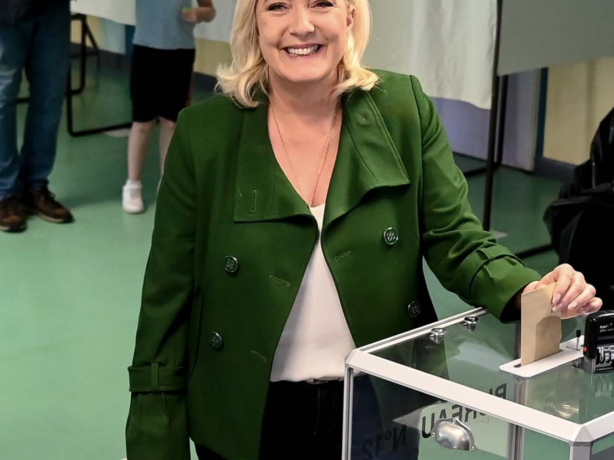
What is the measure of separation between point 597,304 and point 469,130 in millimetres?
4313

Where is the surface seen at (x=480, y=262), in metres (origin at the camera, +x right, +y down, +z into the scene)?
(0.24, 0.04, 1.87)

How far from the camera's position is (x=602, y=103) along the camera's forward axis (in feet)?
18.4

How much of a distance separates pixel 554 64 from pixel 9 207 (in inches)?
83.3

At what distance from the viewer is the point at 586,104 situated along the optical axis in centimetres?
565

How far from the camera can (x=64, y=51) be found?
5141 mm

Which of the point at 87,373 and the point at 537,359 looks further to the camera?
the point at 87,373

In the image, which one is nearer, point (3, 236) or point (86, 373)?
point (86, 373)

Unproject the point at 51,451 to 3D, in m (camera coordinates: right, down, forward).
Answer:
(-0.66, 0.58, 3.48)

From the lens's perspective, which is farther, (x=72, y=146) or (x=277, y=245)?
(x=72, y=146)

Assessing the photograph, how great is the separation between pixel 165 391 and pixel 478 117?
4129 mm

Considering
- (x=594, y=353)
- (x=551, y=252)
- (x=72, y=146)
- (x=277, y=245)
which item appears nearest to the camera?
(x=594, y=353)

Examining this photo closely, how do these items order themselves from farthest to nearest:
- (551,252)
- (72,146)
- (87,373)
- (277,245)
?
(72,146)
(551,252)
(87,373)
(277,245)

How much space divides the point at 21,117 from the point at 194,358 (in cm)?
495

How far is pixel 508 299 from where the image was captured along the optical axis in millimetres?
1793

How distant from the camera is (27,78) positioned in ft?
16.9

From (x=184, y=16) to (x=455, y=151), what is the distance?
1570 millimetres

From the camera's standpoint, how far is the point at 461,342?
1655mm

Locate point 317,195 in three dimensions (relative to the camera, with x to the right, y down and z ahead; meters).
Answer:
(0.02, -0.05, 1.91)

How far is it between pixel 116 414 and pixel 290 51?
2.03m

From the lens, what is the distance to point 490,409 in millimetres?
1446

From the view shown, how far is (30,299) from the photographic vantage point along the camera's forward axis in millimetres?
4449

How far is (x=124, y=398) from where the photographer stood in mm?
3761
